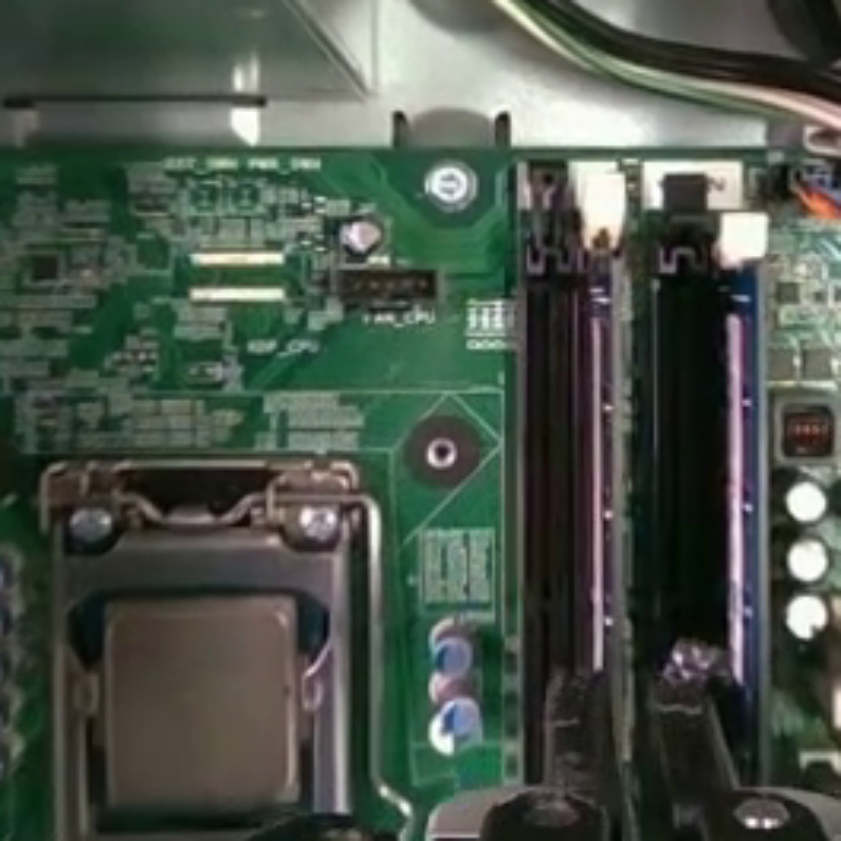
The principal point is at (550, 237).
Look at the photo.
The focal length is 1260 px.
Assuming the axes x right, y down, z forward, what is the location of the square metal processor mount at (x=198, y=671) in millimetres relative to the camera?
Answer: (-55, 68, 197)
